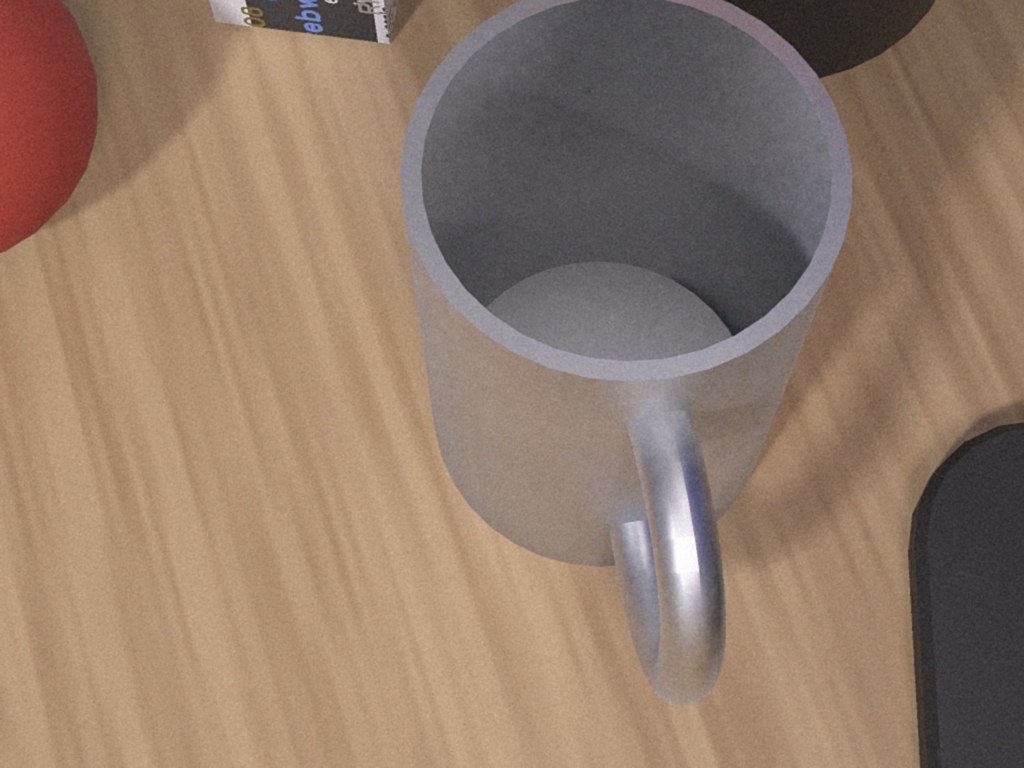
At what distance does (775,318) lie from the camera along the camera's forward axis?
242mm

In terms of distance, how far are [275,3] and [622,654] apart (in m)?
0.15

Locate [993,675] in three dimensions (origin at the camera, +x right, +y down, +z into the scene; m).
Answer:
(0.087, 0.053, 0.313)

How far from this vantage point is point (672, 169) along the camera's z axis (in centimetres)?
30.8

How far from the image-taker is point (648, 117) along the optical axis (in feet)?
0.96

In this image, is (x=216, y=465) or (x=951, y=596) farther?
(x=216, y=465)

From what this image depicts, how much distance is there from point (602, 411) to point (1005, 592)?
0.11 meters

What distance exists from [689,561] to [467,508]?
0.315 feet

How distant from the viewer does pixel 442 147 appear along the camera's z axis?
268 mm

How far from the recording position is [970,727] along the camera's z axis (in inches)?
12.18

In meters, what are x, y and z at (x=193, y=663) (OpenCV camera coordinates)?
(-0.060, 0.053, 0.325)

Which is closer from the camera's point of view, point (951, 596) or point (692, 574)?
point (692, 574)

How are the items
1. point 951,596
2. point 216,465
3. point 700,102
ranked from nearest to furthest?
point 700,102, point 951,596, point 216,465

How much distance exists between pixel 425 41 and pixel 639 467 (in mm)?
154

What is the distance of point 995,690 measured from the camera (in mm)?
312

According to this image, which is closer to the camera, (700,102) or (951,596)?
(700,102)

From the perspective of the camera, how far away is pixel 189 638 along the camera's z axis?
326mm

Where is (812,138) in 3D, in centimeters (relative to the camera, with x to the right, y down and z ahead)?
(4.5, -3.7, 25.9)

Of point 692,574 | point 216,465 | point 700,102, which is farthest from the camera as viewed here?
point 216,465

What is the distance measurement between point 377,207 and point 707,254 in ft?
0.24

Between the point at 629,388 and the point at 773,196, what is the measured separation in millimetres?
62

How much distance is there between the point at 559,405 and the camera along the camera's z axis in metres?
0.25

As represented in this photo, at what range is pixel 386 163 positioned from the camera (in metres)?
0.36
